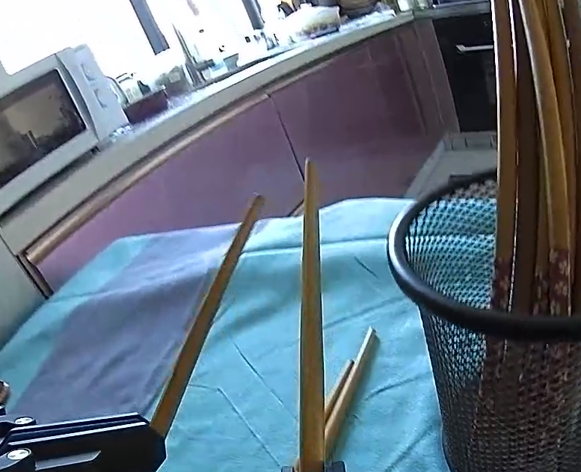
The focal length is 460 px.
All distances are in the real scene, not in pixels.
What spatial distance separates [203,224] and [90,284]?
1.465ft

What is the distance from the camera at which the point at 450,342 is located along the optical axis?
110mm

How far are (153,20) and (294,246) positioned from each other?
169.7cm

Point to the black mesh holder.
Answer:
(539, 423)

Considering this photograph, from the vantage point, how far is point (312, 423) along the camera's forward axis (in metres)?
0.125

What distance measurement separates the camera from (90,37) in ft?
4.739

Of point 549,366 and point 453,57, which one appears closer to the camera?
point 549,366

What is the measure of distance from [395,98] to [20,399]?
177.5 centimetres

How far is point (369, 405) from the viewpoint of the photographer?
0.640ft

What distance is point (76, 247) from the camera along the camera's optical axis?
2.189 feet

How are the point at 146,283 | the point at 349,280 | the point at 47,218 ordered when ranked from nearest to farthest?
the point at 349,280
the point at 146,283
the point at 47,218

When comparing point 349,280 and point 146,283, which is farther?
point 146,283

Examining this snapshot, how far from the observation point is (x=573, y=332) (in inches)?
3.09

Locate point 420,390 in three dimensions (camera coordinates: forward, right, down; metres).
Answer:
(0.192, 0.059, 0.068)

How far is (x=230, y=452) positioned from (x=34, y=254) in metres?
0.545

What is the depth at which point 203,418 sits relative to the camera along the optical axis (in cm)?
22.6

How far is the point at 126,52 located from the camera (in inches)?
62.17

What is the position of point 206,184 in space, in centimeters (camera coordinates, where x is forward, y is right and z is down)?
(90.9, -16.6, -10.8)
